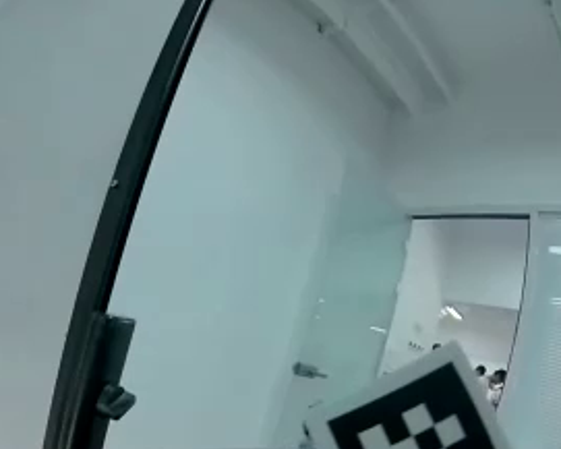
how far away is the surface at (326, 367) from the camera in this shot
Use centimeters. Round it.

187 centimeters

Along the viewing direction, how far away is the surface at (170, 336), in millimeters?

1297 millimeters

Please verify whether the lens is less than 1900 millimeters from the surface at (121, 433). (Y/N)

Y

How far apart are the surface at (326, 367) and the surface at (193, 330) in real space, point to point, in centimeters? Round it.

96 centimeters

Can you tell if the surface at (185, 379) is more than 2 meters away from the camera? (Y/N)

N

